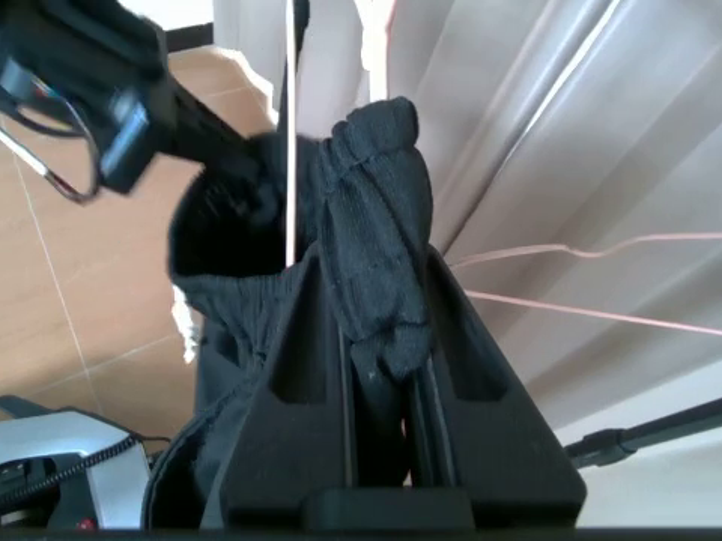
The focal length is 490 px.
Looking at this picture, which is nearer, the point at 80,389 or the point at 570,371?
the point at 570,371

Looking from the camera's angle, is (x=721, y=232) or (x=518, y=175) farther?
(x=518, y=175)

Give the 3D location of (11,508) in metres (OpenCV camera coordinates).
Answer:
(-0.636, 0.434, 0.834)

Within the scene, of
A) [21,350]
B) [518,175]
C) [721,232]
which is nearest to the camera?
[721,232]

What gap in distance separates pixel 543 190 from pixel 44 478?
3.334 feet

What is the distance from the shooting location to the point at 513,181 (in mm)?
806

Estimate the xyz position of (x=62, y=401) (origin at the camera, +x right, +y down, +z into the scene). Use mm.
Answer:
(-769, 340, 1197)

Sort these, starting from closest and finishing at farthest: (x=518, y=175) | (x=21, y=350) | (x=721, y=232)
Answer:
(x=721, y=232) → (x=518, y=175) → (x=21, y=350)

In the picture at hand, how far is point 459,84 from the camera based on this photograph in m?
0.805

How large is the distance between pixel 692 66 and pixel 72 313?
1.434 meters

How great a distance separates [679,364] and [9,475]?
1.123 meters

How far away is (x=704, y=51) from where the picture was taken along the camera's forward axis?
1.688 ft

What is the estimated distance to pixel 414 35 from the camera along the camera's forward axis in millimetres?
824

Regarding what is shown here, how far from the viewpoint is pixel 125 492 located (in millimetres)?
900

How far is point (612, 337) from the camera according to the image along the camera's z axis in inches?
29.72

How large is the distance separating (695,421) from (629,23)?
0.440m

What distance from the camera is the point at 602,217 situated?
691 millimetres

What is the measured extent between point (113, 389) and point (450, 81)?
111.4cm

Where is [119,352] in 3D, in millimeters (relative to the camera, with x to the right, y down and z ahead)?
(-667, 227, 1297)

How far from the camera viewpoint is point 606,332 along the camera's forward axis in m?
0.760

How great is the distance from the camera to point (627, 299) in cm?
70.7

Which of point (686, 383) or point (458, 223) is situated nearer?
point (686, 383)

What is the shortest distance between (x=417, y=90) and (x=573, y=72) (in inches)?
12.53
